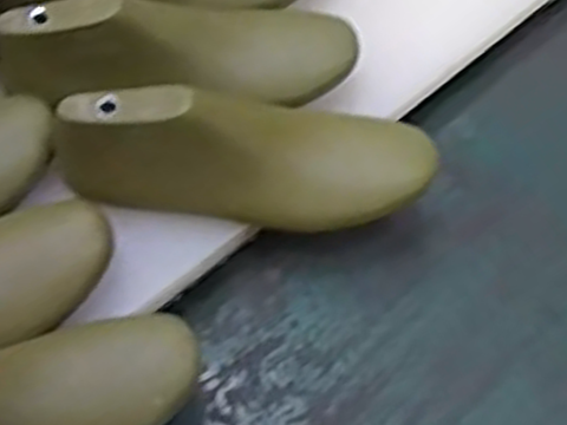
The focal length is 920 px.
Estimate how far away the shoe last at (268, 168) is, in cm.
64.6
